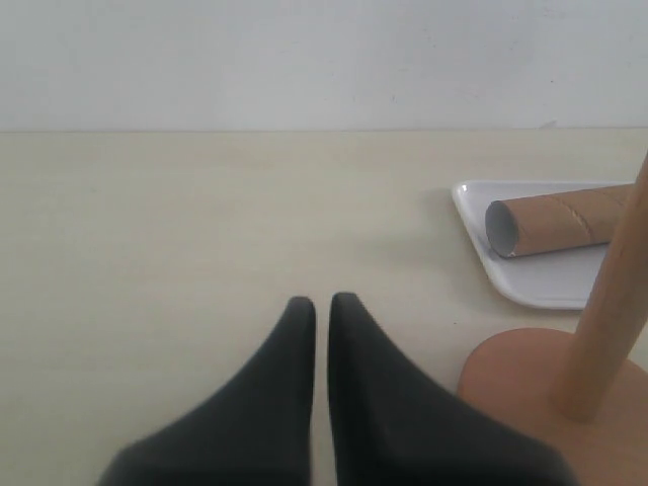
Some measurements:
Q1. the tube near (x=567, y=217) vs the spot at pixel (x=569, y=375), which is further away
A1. the tube near (x=567, y=217)

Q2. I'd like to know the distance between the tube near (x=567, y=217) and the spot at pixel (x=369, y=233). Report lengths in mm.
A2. 173 millimeters

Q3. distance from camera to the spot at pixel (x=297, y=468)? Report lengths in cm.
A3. 5.1 centimeters

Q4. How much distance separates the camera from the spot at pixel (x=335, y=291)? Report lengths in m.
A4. 0.412 meters

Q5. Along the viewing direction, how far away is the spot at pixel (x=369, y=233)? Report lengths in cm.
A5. 48.3 centimeters

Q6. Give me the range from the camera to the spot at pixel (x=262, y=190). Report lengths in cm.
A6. 55.3 centimeters

